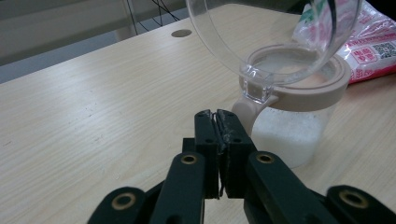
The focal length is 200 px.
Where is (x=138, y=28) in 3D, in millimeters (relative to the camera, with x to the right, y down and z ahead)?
(-434, -619, 1499)

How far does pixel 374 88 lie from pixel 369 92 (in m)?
0.01

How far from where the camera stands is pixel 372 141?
0.20 metres

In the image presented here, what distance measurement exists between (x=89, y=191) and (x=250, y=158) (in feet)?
0.58

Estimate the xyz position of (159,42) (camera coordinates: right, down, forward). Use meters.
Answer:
(-0.082, -0.150, 0.439)

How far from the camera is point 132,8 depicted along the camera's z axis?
4.562 ft

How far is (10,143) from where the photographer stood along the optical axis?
0.806 ft

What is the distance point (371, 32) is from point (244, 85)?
277mm

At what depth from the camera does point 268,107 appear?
0.464 ft

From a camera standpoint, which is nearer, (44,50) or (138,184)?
(138,184)

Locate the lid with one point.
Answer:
(274, 32)

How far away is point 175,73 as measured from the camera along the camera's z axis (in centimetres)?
33.6

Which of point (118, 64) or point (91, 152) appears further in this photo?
point (118, 64)

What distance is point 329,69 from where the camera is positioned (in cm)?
15.3

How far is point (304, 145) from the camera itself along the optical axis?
0.544 ft

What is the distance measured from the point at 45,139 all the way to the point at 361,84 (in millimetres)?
417

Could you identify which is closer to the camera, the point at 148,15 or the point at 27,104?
the point at 27,104

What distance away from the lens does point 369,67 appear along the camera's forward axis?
0.821ft
